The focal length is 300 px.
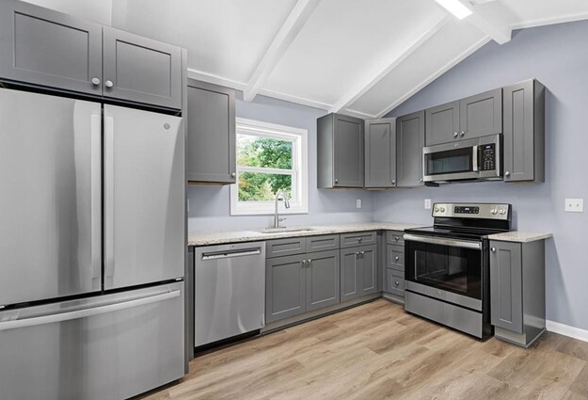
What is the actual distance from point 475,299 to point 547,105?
78.2 inches

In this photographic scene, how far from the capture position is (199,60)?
2.90 metres

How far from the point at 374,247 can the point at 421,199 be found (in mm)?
985

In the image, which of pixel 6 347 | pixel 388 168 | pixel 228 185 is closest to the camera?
pixel 6 347

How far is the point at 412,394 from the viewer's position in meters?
1.93

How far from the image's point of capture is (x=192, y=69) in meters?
2.97

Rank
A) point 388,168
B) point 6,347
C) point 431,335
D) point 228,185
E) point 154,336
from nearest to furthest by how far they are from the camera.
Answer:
1. point 6,347
2. point 154,336
3. point 431,335
4. point 228,185
5. point 388,168

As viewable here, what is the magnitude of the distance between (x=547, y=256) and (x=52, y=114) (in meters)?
4.09

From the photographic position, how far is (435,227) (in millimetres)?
3509

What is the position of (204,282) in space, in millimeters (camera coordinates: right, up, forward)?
(-718, -665, 2395)

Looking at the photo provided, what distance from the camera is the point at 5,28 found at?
5.04 feet

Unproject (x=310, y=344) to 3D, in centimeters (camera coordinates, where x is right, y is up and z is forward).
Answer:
(15, -127, 261)

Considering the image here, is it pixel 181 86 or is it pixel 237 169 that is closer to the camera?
pixel 181 86

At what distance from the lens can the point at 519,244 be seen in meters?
2.51

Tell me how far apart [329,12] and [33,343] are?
3.19 m

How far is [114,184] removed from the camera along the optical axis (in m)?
1.80

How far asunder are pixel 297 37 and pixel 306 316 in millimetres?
2807

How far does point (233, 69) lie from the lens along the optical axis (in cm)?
309

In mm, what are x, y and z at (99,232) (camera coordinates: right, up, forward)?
(-1141, -188, 1748)

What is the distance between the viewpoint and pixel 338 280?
329 centimetres

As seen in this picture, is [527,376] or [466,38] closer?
[527,376]

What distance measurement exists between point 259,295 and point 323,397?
3.30ft

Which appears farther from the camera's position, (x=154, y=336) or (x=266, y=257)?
(x=266, y=257)
